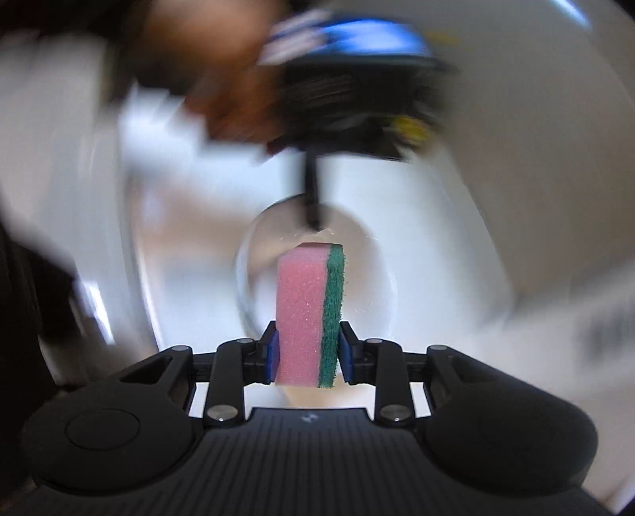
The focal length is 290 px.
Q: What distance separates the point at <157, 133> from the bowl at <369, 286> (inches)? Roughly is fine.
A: 12 in
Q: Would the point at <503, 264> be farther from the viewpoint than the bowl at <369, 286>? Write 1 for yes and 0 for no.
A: 1
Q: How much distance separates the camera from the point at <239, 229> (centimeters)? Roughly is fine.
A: 33 cm
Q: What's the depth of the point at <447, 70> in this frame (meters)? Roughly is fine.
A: 0.51 m
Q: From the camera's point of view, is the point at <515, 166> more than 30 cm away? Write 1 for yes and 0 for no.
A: 1
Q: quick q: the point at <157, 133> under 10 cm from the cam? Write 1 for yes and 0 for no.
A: 0
